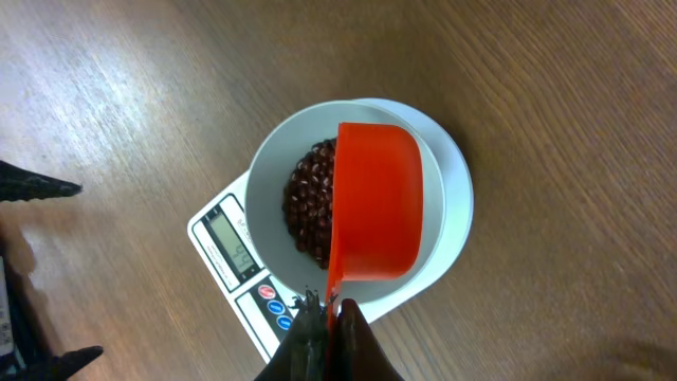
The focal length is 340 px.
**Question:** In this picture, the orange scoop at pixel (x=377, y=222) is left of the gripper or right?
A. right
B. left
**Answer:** A

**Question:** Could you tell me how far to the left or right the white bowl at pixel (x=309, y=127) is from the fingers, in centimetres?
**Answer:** 1.8 cm left

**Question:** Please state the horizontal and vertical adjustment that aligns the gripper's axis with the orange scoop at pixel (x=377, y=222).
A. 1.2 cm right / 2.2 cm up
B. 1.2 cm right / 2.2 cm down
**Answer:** A

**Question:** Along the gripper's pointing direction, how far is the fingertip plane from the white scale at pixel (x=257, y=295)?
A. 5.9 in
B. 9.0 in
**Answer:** A

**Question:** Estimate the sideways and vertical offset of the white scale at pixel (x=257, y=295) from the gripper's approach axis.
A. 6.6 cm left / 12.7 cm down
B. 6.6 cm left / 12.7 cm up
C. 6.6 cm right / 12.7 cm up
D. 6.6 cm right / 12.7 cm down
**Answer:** A

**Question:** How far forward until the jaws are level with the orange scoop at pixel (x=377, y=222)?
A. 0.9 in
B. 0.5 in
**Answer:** B

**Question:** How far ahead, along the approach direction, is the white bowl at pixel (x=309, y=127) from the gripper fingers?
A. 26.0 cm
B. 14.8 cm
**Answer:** B

